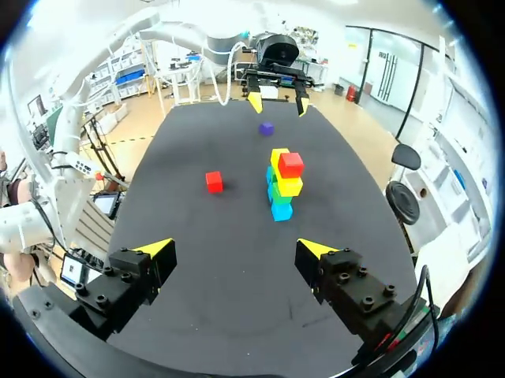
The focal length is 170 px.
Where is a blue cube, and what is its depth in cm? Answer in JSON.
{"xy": [281, 212], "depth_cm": 29.2}
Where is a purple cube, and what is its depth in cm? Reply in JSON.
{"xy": [267, 129], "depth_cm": 48.3}
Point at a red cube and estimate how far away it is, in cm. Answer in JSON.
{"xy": [289, 165], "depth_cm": 23.5}
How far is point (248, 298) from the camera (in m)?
0.209
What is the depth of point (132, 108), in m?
2.719
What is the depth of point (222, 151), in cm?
44.0
